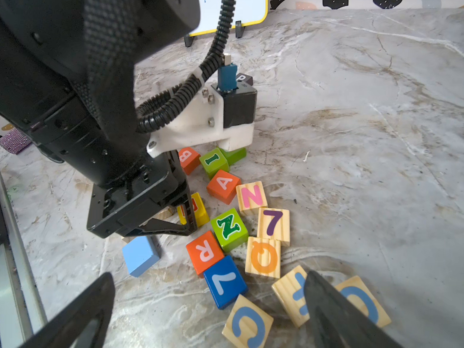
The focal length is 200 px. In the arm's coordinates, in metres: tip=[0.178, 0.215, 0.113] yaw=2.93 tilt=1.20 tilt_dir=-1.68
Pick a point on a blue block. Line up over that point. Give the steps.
Blue block: at (227, 285)
Spot straight below the gripper: (237, 312)
Offset right in the picture ≈ -0.008 m
Offset up in the picture ≈ 0.018 m
Picture right, in the arm's axes = (cos(yaw), sin(yaw)) = (cos(2.93), sin(2.93)) = (-0.978, 0.210)
Picture up, in the arm's axes = (-sin(yaw), cos(yaw)) = (-0.210, -0.978)
Move = offset right × picture right + offset up × picture up = -0.008 × (-0.978, 0.210) + 0.018 × (-0.210, -0.978) = (0.004, -0.019) m
Target = tip + move = (0.178, 0.215) + (0.004, -0.019) = (0.182, 0.196) m
Length of the move = √(0.004² + (-0.019)²) = 0.019 m
Lined up before moving (within 0.02 m)? 0.019 < 0.02, so yes
